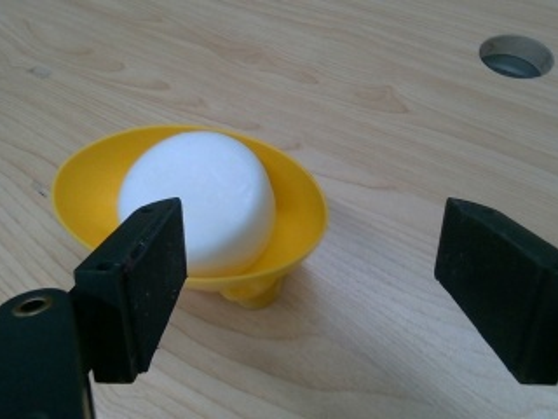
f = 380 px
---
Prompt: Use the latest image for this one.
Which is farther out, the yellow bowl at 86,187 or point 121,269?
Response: That's the yellow bowl at 86,187.

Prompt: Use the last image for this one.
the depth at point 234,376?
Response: 0.175 m from the camera.

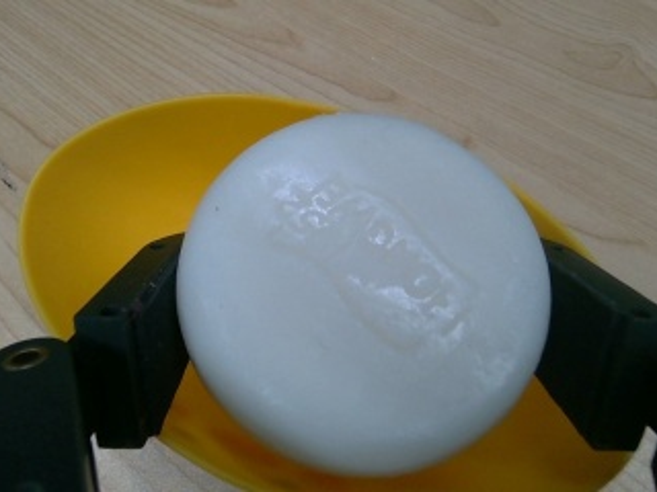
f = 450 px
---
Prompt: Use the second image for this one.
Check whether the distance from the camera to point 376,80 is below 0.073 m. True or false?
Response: False.

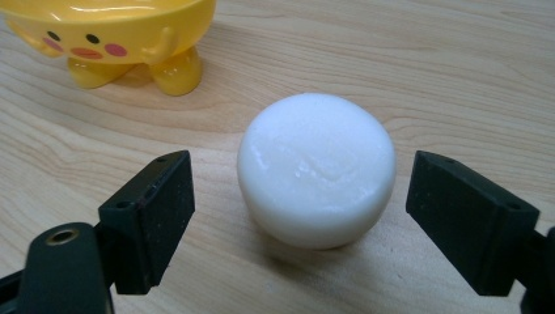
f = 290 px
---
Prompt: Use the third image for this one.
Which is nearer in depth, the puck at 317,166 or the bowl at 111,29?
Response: the puck

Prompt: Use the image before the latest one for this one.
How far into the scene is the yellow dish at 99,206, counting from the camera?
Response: Maybe 0.103 m.

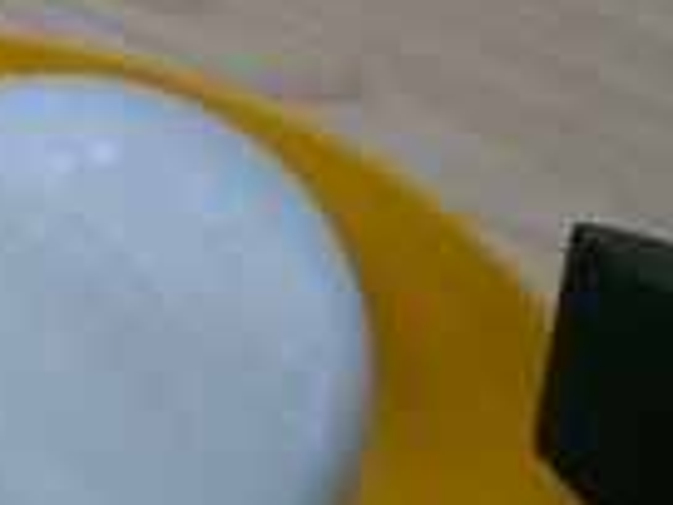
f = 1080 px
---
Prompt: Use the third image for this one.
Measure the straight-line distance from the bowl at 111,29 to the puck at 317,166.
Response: Roughly 0.115 m in a straight line.

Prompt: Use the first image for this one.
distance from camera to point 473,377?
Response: I'd estimate 0.167 m.

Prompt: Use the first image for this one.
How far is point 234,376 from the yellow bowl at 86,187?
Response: Best guess: 0.114 m.

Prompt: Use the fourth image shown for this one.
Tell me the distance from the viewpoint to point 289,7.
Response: I'd say 0.203 m.

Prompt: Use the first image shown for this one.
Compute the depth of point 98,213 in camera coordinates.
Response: Estimated at 0.180 m.

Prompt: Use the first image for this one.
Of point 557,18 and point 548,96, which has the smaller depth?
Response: Point 548,96 sits closer.

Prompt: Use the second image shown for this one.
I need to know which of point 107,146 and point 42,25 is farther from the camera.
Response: Point 42,25 is more distant.

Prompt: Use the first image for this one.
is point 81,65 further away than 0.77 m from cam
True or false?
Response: False.

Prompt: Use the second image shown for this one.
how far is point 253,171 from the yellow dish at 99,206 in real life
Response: I get 0.051 m.

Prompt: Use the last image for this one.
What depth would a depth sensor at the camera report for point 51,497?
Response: Roughly 0.094 m from the viewpoint.

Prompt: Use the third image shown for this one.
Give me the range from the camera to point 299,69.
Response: The camera is 0.189 m from point 299,69.

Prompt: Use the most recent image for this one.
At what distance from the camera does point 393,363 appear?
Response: Approximately 0.130 m.

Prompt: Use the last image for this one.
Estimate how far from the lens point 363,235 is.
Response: It's 0.129 m away.

